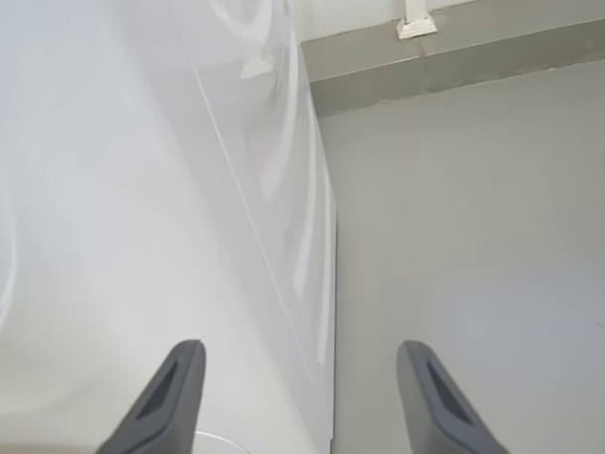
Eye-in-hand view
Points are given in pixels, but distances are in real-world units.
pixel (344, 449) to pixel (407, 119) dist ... 21.6 in
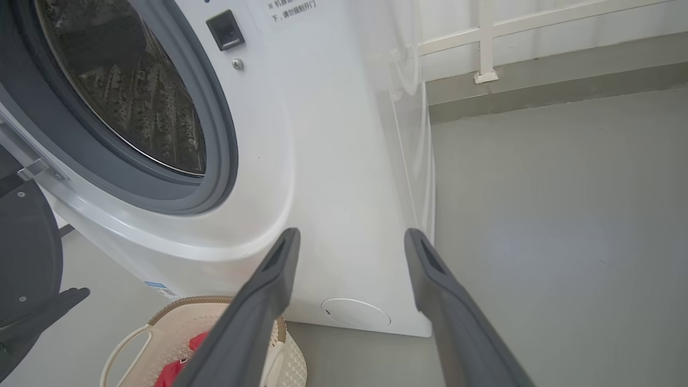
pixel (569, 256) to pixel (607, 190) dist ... 6.9 in
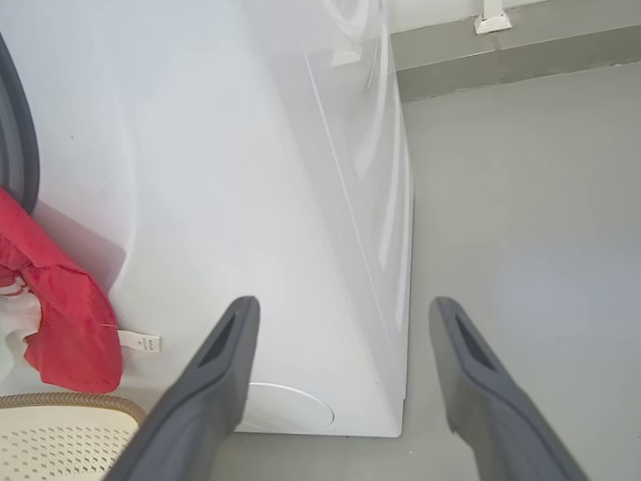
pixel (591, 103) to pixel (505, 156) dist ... 7.0 in
